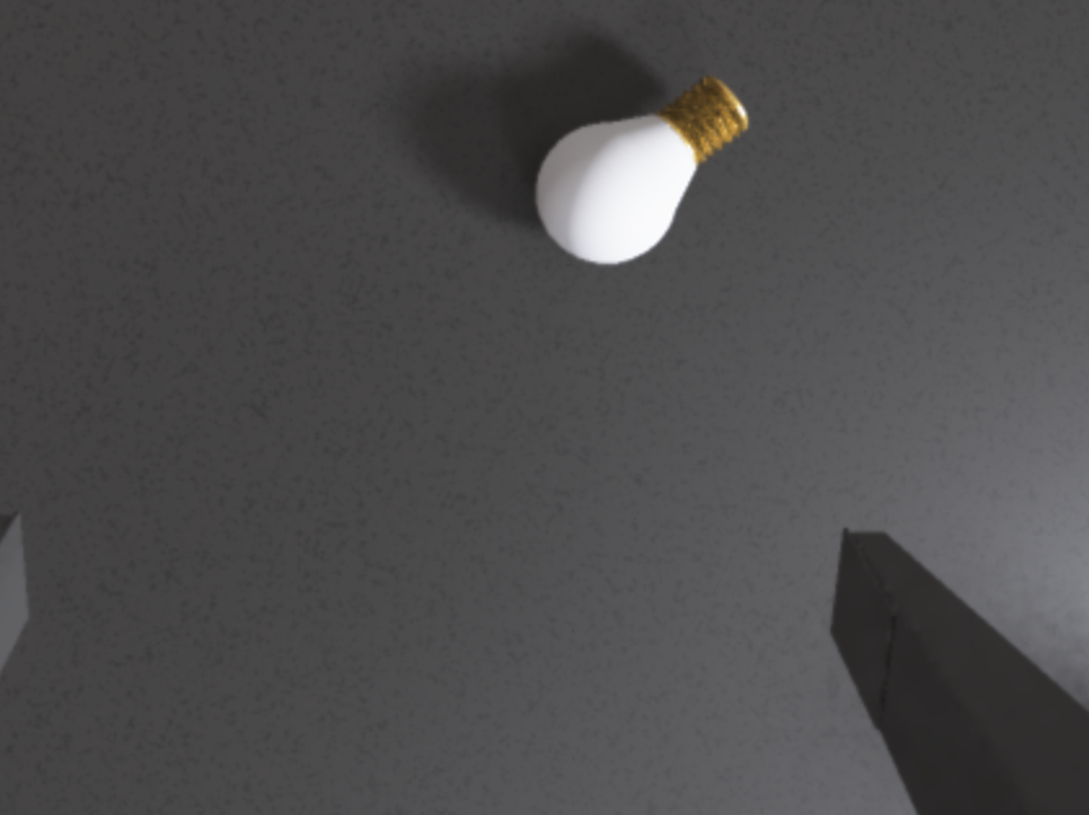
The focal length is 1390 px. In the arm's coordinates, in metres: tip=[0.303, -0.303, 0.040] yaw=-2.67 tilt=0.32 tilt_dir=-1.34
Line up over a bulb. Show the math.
Bulb: at (632, 174)
Spot straight below the gripper: (392, 458)
Offset right in the picture ≈ 0.044 m
Offset up in the picture ≈ 0.057 m
Picture right, in the arm's axes = (cos(yaw), sin(yaw)) = (cos(-2.67), sin(-2.67)) = (-0.891, -0.454)
Picture up, in the arm's axes = (-sin(yaw), cos(yaw)) = (0.454, -0.891)
Move = offset right * picture right + offset up * picture up = 0.044 * (-0.891, -0.454) + 0.057 * (0.454, -0.891) = (-0.013, -0.071) m
Target = tip + move = (0.303, -0.303) + (-0.013, -0.071) = (0.290, -0.374) m
Distance to move = sqrt((-0.013)^2 + (-0.071)^2) = 0.072 m
Already lined up (within 0.02 m)? 0.072 >= 0.02, so no
